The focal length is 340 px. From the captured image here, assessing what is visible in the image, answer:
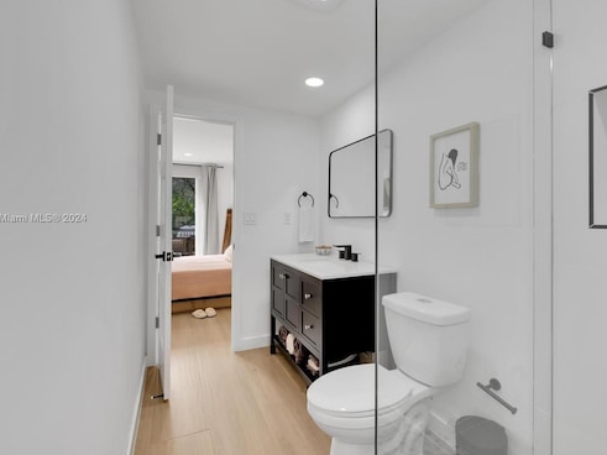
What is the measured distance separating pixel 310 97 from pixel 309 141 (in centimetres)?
58

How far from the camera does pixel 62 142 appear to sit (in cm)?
74

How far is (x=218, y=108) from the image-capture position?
306 cm

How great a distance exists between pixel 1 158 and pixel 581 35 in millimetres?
1704

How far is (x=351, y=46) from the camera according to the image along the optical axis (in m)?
2.03

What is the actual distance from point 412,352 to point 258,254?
2.13 m

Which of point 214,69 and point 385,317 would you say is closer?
point 385,317

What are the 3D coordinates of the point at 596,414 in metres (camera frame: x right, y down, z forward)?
(1.04, 0.66, 1.14)

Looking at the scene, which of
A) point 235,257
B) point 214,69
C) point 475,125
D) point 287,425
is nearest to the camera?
point 475,125

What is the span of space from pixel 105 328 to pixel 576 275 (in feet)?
5.52

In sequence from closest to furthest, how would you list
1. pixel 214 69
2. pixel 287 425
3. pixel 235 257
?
pixel 287 425, pixel 214 69, pixel 235 257

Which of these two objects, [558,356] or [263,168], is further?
[263,168]

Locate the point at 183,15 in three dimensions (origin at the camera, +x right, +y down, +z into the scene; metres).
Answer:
(-0.63, -1.12, 1.78)

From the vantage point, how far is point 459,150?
48.5 inches

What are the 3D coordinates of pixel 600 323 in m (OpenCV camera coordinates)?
(1.05, 0.34, 1.12)

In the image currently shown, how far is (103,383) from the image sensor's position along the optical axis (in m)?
1.14

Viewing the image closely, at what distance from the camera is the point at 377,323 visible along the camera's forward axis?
4.18 feet

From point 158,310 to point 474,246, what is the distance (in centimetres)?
238

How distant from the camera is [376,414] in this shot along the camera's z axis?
1224 mm

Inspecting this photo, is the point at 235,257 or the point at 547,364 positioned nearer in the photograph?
the point at 547,364

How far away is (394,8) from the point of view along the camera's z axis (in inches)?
46.4

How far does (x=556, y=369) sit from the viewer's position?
1.24m

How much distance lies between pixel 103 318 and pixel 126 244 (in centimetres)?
63
